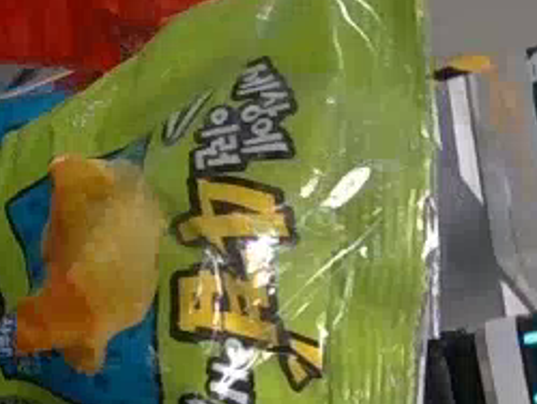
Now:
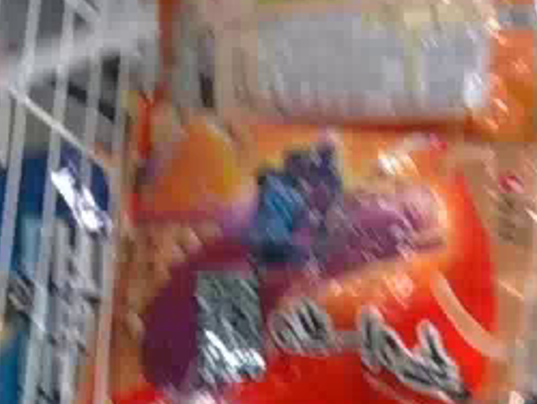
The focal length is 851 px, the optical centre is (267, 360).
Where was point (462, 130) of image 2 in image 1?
out of view
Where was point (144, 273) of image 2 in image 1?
out of view
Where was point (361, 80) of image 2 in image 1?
out of view
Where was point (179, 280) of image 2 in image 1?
out of view
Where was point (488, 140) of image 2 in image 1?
out of view
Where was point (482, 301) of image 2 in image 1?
out of view
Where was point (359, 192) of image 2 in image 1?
out of view
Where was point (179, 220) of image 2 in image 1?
out of view
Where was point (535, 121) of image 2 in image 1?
out of view
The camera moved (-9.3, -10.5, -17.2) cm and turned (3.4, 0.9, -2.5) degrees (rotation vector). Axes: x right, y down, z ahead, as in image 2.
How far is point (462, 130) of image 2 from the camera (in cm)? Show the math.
In image 1: out of view, so can't triangulate
Estimated depth ~ 42.0 cm
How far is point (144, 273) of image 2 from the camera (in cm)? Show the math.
In image 1: out of view, so can't triangulate
Estimated depth ~ 41.0 cm
